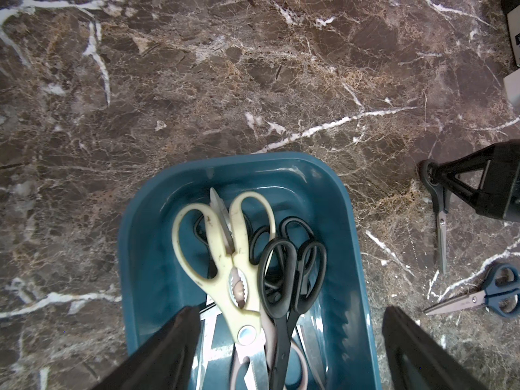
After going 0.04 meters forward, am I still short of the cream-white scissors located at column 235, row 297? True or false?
True

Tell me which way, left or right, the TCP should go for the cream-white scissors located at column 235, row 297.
Left

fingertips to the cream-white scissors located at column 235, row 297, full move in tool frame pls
0.046 meters to the left, 0.068 meters down, 0.066 meters forward

